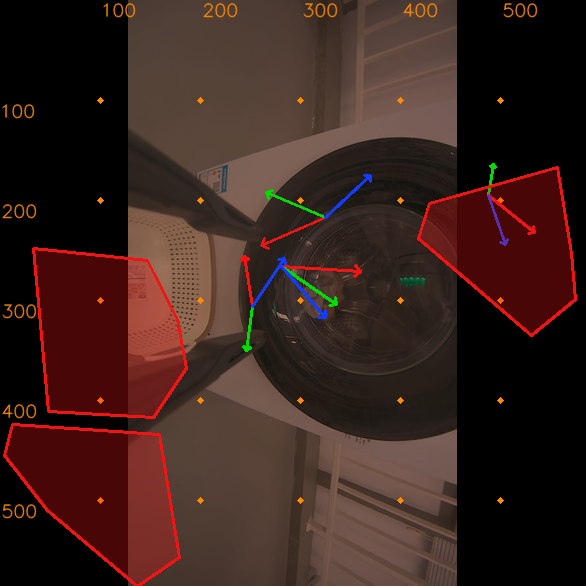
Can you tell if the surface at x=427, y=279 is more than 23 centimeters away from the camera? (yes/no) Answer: Yes
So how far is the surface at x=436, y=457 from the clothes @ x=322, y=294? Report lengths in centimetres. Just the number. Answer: 35.6
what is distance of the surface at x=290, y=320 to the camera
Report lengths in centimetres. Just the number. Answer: 45.9
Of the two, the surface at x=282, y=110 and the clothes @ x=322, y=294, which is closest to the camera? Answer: clothes @ x=322, y=294
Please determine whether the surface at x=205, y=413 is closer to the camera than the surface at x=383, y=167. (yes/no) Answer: No
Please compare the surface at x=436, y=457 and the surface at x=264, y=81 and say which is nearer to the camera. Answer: surface at x=436, y=457
